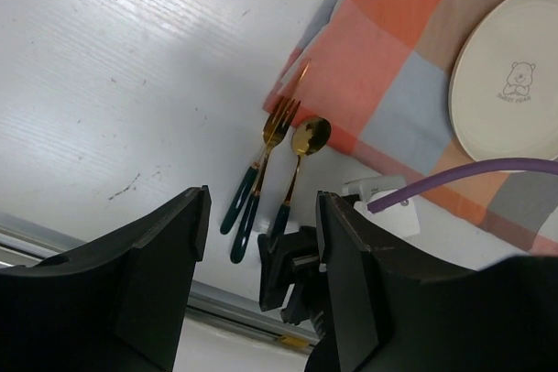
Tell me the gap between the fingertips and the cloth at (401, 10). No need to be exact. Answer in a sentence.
The distance separating the cloth from the fingertips is 11 in.
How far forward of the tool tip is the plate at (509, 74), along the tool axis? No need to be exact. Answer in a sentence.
The approach-axis offset between the TCP and the plate is 9 in.
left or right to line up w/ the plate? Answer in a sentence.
To reach the plate, the hand has to go right.
